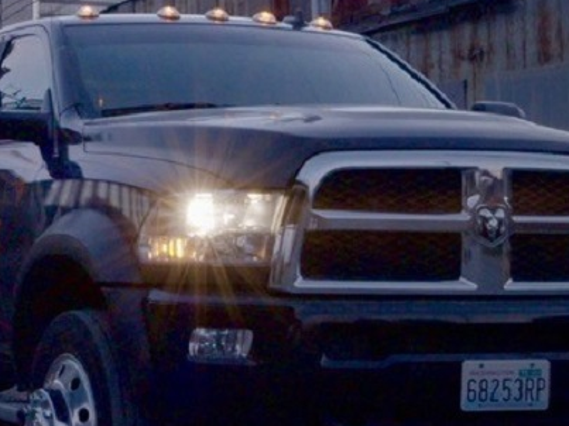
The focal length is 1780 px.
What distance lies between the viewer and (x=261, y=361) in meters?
5.32

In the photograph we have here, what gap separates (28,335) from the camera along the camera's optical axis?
253 inches

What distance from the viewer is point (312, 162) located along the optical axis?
5.45 metres

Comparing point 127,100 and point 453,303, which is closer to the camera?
point 453,303

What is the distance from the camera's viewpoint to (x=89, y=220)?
592 centimetres

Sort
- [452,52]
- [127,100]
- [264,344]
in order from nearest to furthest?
[264,344], [127,100], [452,52]

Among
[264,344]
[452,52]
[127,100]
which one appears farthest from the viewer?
[452,52]

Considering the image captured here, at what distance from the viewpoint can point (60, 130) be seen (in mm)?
6595

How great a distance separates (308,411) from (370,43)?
284 cm

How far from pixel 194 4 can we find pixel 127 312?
72.2ft

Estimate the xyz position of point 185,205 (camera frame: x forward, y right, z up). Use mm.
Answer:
(5558, -305, 24)

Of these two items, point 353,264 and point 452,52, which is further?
point 452,52

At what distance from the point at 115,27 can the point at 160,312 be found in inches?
81.9

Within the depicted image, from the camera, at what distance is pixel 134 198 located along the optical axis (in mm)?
5740

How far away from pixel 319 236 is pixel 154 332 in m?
0.58

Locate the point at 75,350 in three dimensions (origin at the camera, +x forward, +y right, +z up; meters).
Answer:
(5.83, -0.68, -0.45)

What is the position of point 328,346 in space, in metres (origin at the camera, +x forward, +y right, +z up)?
(5.35, 0.12, -0.39)

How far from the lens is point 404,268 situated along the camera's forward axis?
18.1 ft

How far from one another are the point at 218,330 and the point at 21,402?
52.4 inches

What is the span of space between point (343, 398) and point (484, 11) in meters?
14.7

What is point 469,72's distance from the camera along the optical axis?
2002 centimetres

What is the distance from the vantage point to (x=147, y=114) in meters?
6.50

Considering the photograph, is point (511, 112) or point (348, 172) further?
point (511, 112)
